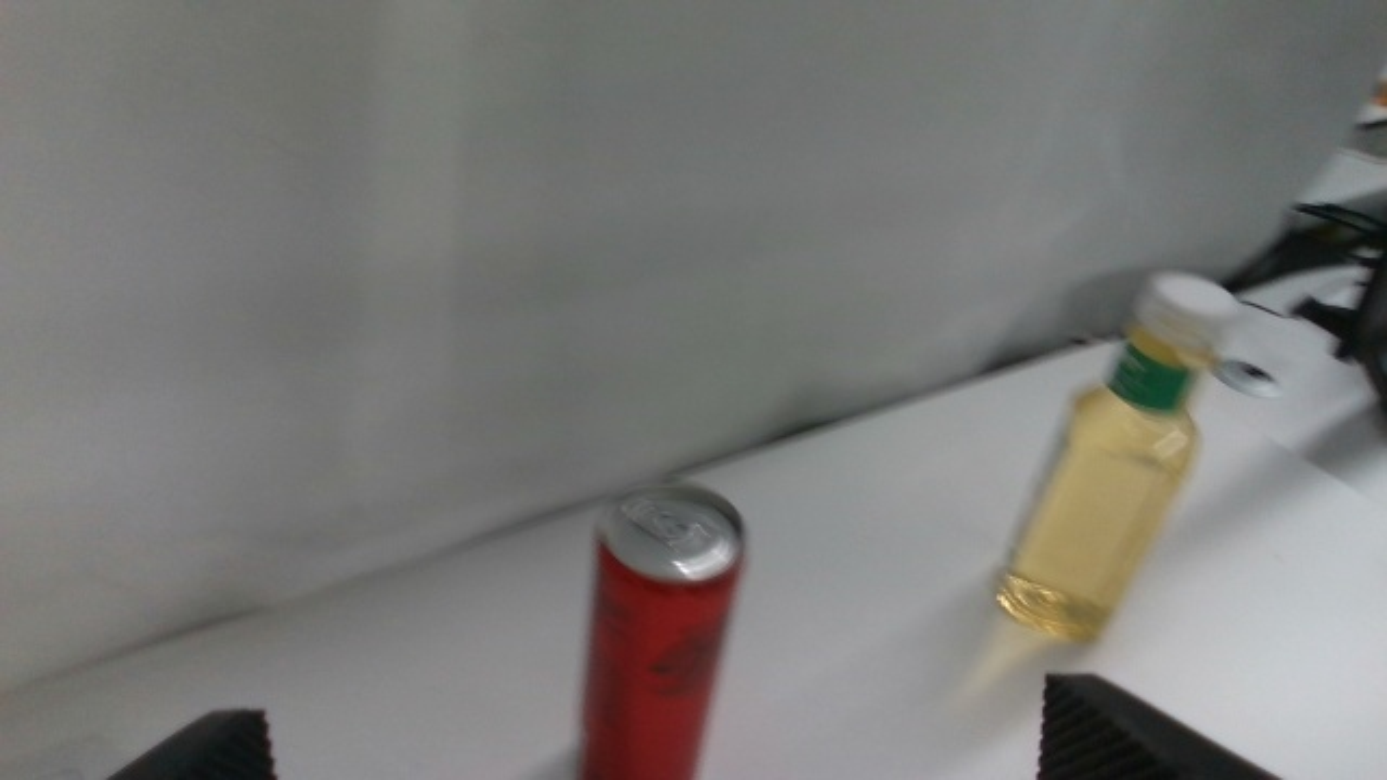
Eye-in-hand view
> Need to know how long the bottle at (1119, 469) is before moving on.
I make the bottle at (1119, 469) about 7.3 inches.
